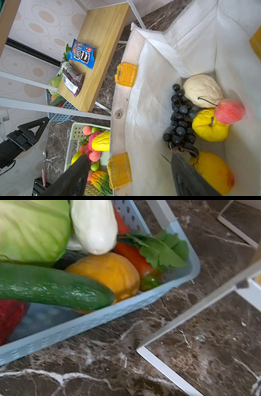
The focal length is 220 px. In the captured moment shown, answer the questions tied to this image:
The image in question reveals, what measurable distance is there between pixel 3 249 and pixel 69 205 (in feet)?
0.25

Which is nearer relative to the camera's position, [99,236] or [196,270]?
[99,236]

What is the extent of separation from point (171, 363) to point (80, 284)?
0.556 ft

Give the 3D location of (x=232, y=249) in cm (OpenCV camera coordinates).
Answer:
(16.6, -7.4, 41.4)

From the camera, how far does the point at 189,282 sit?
351 mm

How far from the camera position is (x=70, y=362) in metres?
0.24

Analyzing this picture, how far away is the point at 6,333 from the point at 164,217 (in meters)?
0.21

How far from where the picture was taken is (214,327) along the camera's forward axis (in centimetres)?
33.5

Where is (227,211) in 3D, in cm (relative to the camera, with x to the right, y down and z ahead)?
(17.0, -14.4, 45.0)

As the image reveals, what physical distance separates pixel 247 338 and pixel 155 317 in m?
0.14

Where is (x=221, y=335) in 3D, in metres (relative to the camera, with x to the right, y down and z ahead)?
(0.127, 0.052, 0.334)

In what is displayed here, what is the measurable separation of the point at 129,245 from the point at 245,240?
25.8cm

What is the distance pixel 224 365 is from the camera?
31.5cm

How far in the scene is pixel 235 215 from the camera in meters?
0.45

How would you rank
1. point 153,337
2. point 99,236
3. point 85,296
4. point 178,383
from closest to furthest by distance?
1. point 85,296
2. point 99,236
3. point 153,337
4. point 178,383

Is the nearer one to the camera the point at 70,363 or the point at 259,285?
the point at 259,285

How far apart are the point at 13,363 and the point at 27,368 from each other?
0.054 feet

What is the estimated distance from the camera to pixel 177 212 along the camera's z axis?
1.322ft

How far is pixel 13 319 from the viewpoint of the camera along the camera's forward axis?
0.21 m

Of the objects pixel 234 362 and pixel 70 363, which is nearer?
pixel 70 363

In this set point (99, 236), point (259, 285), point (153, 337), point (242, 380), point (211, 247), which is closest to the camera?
point (259, 285)

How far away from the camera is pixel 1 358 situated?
0.579 feet

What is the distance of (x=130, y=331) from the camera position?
28.3cm
